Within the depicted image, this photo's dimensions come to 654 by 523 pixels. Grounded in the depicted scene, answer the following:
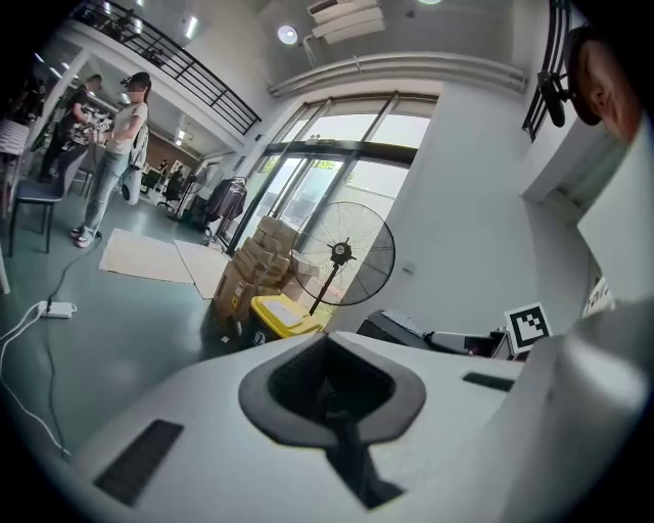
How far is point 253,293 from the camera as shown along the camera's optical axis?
3.561 ft

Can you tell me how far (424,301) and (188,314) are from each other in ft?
6.42

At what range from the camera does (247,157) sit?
10.867 ft

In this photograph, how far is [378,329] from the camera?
516 mm

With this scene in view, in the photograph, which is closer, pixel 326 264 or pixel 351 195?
pixel 326 264

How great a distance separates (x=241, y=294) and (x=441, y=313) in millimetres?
1587

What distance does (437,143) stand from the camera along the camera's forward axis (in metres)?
1.30

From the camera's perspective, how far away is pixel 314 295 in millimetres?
1240

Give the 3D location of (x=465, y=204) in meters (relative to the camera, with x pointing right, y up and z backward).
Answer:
(1.257, 0.499, -1.080)

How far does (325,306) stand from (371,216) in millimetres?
1060

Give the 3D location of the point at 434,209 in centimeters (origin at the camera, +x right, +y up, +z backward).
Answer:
(98.1, 45.3, -120.4)

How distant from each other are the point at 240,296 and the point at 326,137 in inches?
128.55

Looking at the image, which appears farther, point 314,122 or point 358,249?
point 314,122

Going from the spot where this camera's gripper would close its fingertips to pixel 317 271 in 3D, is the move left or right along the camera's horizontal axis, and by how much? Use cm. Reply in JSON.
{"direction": "left", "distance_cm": 9.3}

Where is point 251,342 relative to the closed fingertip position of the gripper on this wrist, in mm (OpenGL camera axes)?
(-473, -463, -724)

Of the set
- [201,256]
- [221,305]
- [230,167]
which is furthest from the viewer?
[230,167]

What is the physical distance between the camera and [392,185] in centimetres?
183.5

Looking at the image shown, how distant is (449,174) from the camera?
1.19 m

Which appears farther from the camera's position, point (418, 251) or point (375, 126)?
point (375, 126)

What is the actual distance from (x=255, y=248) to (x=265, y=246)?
87mm

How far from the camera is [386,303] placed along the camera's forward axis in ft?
4.01

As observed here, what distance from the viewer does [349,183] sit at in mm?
2147

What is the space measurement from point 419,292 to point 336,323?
0.77m

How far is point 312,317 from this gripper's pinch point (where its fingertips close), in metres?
1.02

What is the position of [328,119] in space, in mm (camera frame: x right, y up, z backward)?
(35, 3317, -2886)

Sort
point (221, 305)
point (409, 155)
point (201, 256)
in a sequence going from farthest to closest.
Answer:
point (201, 256), point (409, 155), point (221, 305)

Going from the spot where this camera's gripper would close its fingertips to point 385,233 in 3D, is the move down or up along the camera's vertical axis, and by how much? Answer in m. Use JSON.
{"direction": "up", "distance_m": 0.250}
